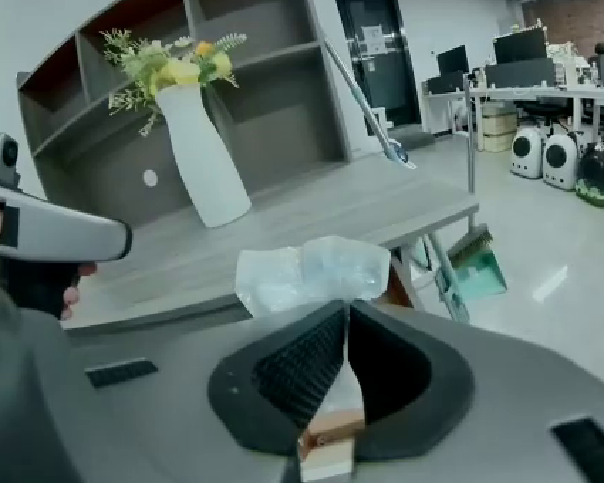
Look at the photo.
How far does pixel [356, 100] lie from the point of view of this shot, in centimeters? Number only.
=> 47.3
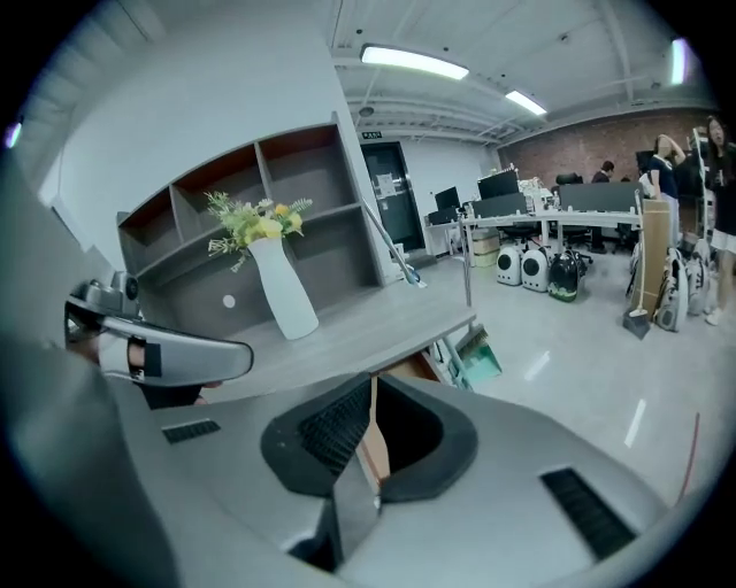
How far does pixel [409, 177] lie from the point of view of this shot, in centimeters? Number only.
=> 322.0
